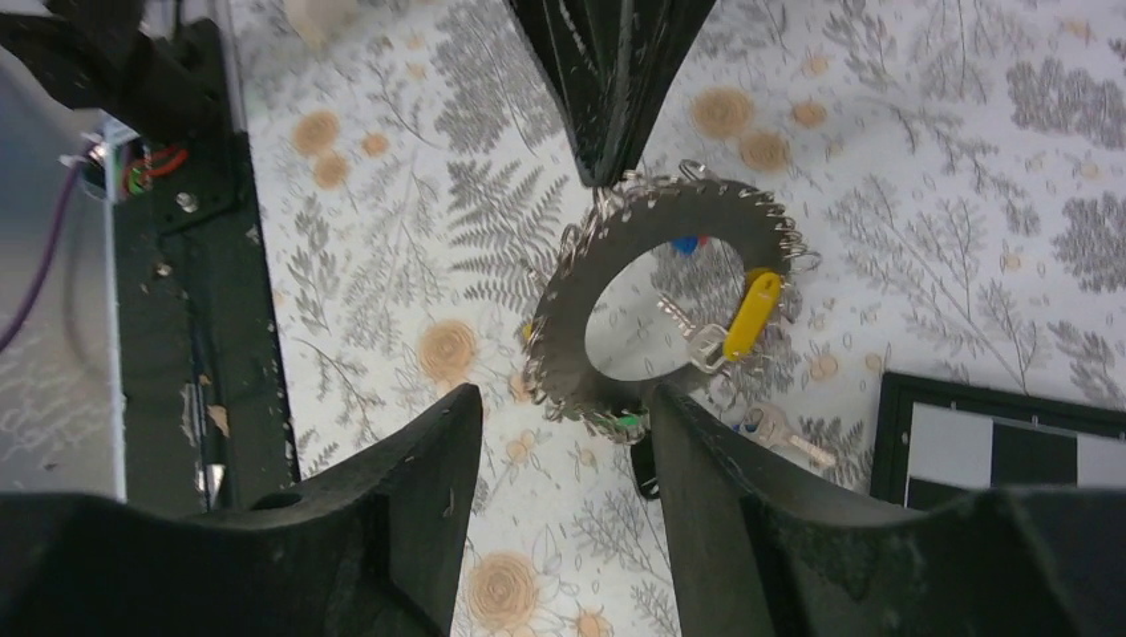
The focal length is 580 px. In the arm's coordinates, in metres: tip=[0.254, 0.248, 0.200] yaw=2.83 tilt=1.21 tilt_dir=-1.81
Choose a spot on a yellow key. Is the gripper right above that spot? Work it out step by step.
Yellow key: pixel (760, 301)
Spot straight below the gripper: (633, 462)
Gap right in the image ≈ 0.069 m
Gap up in the image ≈ 0.069 m
Image right, in the arm's axes = (cos(yaw), sin(yaw)) = (cos(2.83), sin(2.83)) = (-0.952, 0.307)
Image up, in the arm's axes = (-sin(yaw), cos(yaw)) = (-0.307, -0.952)
Move = gap right × image right + gap up × image up = 0.069 × (-0.952, 0.307) + 0.069 × (-0.307, -0.952) = (-0.087, -0.045) m
Goal = tip + move = (0.254, 0.248) + (-0.087, -0.045) = (0.167, 0.203) m
Length of the move = √((-0.087)² + (-0.045)²) = 0.098 m
Lined up (within 0.02 m)? 0.098 ≥ 0.02, so no
